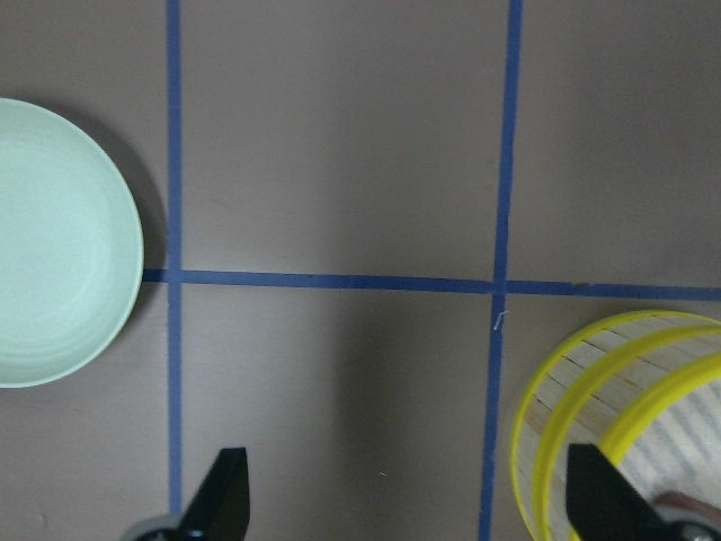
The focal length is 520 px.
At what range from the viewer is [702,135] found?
0.386 m

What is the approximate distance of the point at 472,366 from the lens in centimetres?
39.8

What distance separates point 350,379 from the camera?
39.8 cm

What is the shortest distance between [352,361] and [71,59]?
30.2cm

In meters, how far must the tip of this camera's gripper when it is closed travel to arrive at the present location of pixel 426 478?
0.268

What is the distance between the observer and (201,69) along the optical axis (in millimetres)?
378

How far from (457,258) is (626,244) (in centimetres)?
12.8

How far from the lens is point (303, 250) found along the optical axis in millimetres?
390

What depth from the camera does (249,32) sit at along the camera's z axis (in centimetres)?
37.6

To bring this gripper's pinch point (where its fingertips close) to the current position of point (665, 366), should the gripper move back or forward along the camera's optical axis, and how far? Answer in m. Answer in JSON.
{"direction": "forward", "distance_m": 0.141}

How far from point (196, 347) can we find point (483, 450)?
0.768 feet

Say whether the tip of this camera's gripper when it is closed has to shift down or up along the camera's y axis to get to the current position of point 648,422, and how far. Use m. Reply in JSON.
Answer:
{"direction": "down", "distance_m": 0.027}

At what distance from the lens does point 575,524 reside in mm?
142

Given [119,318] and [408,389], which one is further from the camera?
[408,389]

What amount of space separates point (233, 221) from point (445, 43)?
202 mm

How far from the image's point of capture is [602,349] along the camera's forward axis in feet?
1.157

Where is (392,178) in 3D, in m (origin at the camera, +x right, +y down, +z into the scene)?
(0.020, -0.067, 0.386)

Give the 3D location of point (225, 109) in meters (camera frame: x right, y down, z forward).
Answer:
(-0.102, -0.117, 0.380)

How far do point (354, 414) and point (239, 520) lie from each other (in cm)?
26.8

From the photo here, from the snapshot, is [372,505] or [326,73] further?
[372,505]

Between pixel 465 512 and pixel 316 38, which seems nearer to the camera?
pixel 316 38

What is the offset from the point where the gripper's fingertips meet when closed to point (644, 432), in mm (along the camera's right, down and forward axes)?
(157, 40, 154)

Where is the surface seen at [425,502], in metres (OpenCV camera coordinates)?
(0.047, 0.182, 0.407)

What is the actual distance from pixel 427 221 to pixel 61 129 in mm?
267

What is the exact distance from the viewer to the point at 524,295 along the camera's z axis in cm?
39.4
